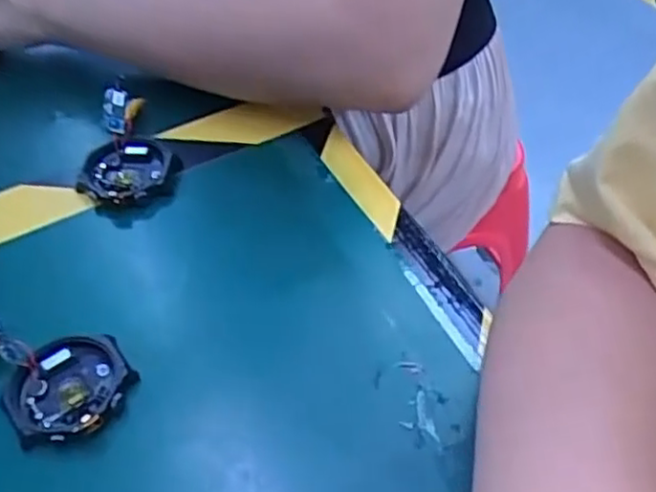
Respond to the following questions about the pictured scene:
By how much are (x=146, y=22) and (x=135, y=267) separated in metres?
0.20

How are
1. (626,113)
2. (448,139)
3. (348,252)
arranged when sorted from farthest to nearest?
(448,139)
(348,252)
(626,113)

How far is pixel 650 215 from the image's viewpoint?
251 mm

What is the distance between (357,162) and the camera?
39.5 centimetres

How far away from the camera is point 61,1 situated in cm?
50.8

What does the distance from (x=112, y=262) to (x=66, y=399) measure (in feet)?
0.30

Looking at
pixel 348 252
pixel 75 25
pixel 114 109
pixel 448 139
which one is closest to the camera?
pixel 348 252

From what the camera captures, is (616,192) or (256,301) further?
(256,301)

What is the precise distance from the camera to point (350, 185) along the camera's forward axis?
0.39 meters

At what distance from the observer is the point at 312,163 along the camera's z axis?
0.40m

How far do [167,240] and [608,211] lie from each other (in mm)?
229

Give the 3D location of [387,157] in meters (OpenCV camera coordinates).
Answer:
(0.053, -0.078, 0.612)

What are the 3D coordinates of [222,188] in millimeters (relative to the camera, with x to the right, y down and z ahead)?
(-61, -33, 398)

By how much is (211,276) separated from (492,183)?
0.45 meters

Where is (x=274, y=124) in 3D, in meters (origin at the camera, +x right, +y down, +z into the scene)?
(-0.033, -0.075, 0.431)

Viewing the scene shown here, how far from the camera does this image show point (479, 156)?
668 millimetres

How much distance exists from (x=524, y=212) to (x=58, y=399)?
72.4cm

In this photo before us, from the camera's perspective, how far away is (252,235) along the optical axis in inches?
15.27

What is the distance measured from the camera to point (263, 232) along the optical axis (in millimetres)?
388

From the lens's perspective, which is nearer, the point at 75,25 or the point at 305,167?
the point at 305,167

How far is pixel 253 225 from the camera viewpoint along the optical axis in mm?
392

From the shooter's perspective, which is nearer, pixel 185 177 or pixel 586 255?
pixel 586 255

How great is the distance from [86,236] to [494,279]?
959mm
